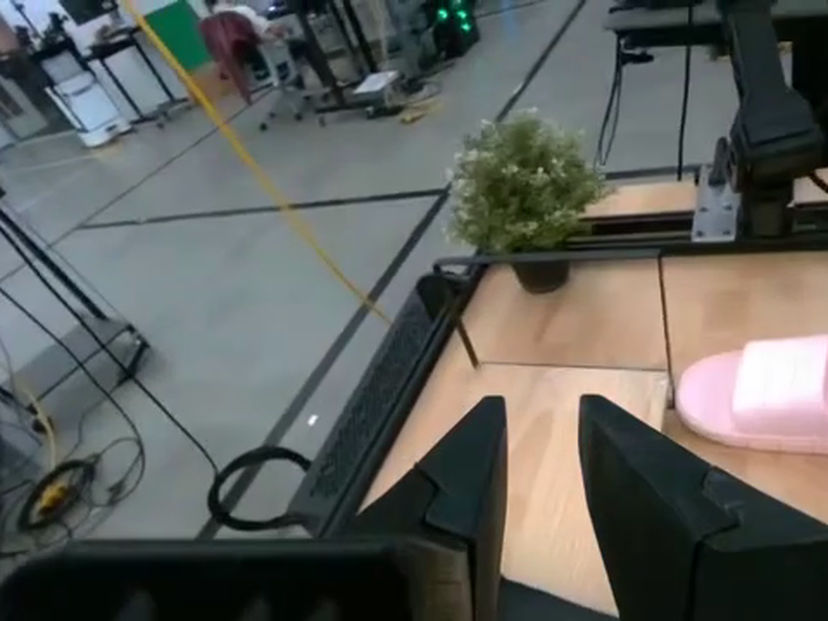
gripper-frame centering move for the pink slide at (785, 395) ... 23 centimetres right / 16 centimetres down
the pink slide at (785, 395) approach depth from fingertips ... 31 centimetres
